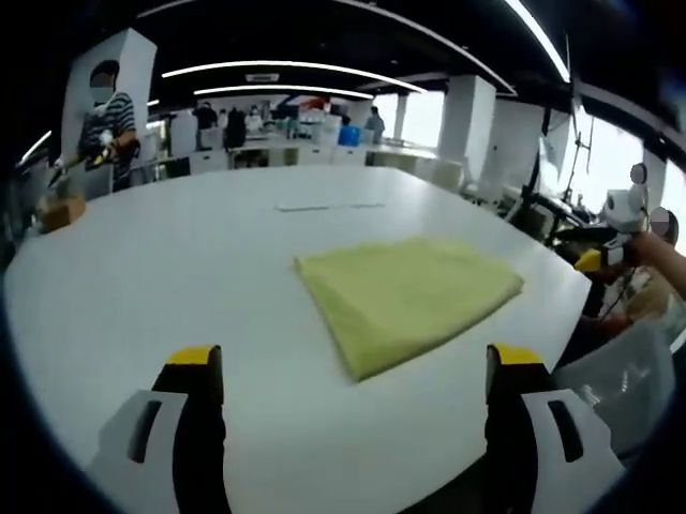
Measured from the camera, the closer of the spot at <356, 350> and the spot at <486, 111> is the spot at <356, 350>.
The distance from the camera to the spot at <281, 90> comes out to 4.78 meters.
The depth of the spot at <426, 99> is 4.45 meters.
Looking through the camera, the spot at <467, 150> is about 3.42 meters away.
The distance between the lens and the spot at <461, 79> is 2.99 meters.
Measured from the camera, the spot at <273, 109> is 4.93 meters away.
